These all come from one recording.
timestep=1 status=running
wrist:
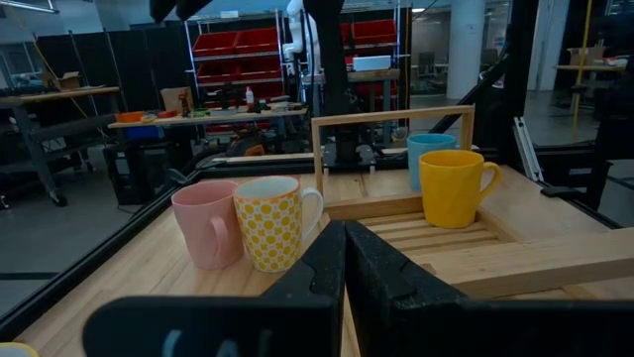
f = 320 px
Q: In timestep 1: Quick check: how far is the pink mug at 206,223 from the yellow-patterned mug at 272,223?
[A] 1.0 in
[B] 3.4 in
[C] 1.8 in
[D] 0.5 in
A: B
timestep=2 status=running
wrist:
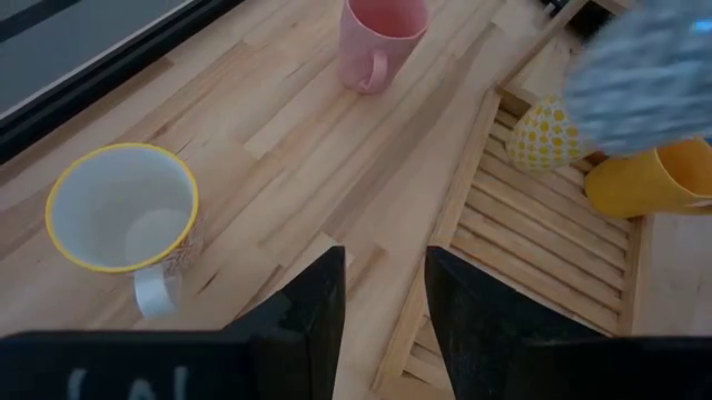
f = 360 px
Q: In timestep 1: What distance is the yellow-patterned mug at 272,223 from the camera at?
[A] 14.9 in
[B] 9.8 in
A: A
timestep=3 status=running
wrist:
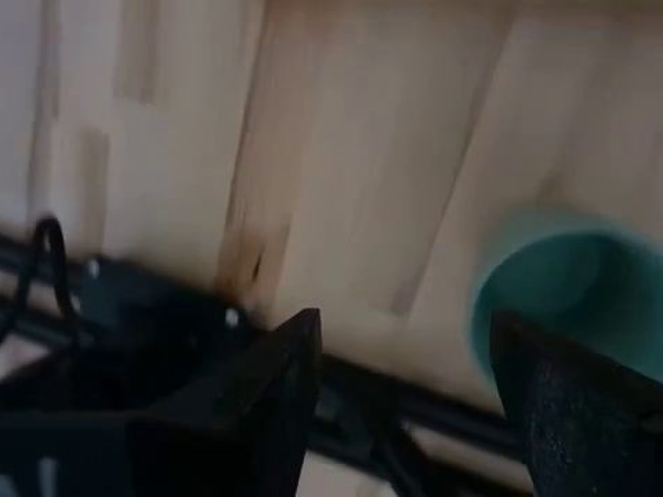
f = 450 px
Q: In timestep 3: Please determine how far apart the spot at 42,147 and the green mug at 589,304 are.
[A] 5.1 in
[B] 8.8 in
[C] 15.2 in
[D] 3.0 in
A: C
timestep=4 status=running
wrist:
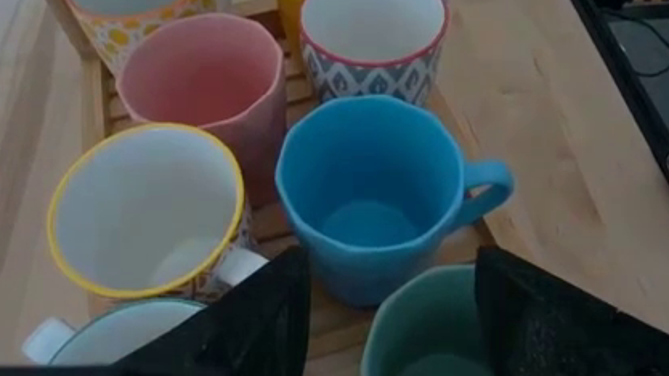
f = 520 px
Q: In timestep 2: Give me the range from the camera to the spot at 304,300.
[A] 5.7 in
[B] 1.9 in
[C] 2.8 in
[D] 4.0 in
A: C
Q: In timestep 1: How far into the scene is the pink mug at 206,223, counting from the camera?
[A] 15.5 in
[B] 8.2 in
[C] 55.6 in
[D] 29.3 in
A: A
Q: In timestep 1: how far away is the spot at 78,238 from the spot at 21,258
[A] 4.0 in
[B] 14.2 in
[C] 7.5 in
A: B
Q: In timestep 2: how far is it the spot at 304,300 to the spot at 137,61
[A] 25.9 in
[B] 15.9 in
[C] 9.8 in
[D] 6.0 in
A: B
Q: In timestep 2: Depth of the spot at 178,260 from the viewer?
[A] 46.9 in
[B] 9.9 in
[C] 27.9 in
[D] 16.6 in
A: B
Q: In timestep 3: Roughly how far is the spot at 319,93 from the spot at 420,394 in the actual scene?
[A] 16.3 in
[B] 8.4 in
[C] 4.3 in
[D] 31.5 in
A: B
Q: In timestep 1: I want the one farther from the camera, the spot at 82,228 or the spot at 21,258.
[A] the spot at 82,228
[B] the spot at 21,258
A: A
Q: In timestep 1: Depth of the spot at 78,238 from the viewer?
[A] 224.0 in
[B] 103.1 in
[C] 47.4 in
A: B
